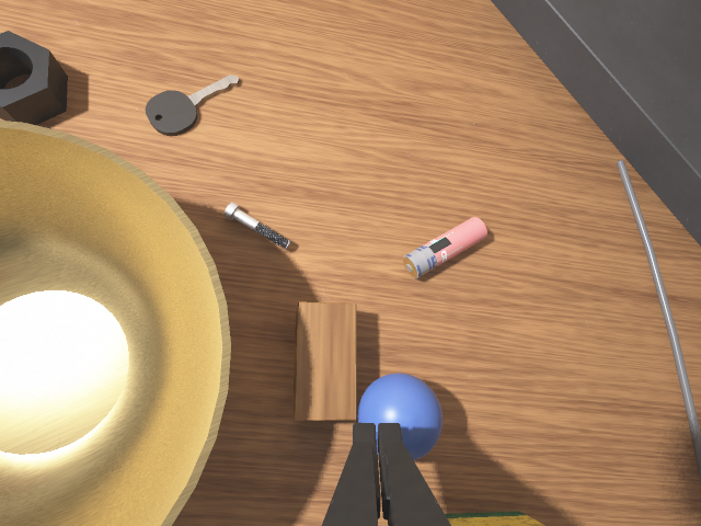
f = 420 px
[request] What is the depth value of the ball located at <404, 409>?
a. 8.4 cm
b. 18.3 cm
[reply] b.
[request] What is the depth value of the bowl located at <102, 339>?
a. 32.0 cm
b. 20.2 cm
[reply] b.
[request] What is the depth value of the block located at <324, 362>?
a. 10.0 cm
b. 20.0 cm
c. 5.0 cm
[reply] b.
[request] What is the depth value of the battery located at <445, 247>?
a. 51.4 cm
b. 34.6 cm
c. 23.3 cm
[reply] c.
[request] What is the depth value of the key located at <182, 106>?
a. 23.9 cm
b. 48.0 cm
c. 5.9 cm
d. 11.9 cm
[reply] a.
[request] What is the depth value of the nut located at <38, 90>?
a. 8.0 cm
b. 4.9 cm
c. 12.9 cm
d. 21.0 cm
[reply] d.
